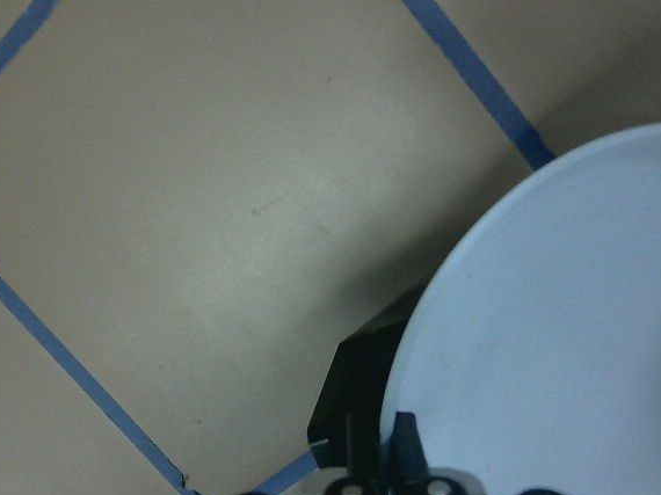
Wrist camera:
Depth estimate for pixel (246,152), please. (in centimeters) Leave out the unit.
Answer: 23.6
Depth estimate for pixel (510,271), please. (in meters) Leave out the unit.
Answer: 0.177
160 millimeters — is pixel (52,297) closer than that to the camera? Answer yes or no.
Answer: no
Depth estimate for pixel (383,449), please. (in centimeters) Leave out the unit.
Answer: 14.5
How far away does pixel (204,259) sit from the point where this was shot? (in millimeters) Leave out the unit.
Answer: 250
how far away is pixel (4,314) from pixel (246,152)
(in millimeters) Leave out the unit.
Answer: 154
